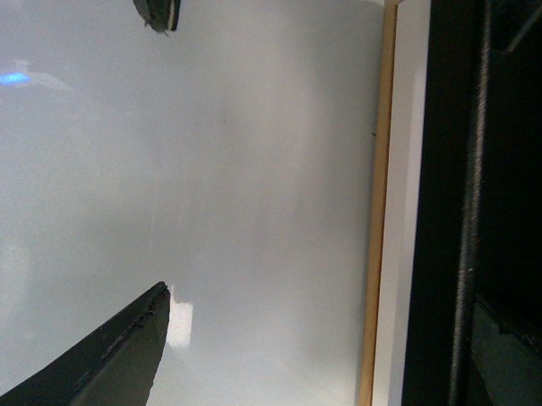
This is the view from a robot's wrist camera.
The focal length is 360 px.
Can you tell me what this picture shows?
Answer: A close view of a smooth, pale, slightly shiny surface with a tan strip and a white strip along its right side, a very dark area beyond them, and dark gripper fingers at the bottom corners.
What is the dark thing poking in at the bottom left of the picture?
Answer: It looks like a dark, angular finger of the gripper holding the camera.
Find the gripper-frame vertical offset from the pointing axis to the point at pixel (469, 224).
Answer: Estimate: 2.5 cm up.
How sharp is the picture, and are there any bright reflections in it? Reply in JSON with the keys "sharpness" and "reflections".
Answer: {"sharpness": "somewhat soft", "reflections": true}
